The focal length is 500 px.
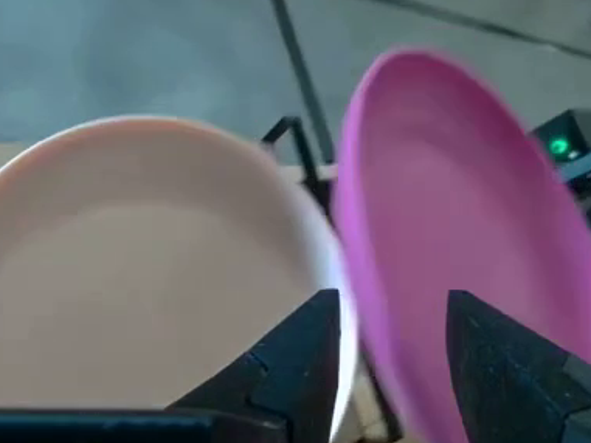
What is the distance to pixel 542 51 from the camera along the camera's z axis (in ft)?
10.48

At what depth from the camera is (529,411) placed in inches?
2.55

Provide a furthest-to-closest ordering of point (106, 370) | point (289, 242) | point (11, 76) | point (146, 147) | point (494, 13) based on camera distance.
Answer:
point (494, 13) > point (11, 76) > point (289, 242) > point (146, 147) > point (106, 370)

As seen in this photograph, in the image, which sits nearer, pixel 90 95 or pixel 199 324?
pixel 199 324

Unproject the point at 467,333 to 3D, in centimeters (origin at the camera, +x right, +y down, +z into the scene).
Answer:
(3.0, 2.0, 8.6)

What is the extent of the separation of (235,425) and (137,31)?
1.70 metres

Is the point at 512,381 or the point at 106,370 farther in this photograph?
the point at 106,370

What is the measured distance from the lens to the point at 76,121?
1.36 metres

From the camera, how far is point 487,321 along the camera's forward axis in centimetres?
8.3

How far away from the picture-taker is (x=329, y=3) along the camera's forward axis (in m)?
2.14

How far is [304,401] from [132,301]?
0.599 ft

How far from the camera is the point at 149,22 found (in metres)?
1.60

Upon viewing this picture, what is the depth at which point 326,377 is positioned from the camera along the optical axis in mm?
79

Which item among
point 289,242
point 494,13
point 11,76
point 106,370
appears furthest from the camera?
point 494,13

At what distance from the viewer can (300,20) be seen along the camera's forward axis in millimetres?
1996

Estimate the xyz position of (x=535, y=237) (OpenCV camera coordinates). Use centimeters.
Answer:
(12.5, 0.8, 24.9)

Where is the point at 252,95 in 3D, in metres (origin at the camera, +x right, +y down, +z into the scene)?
(-0.140, -0.422, 1.712)

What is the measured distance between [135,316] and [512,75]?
3.05 m

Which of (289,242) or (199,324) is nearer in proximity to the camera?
(199,324)

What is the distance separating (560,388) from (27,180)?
0.20 metres

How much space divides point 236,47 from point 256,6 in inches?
9.49

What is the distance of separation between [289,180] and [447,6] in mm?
2826

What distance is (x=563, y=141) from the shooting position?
1912 millimetres
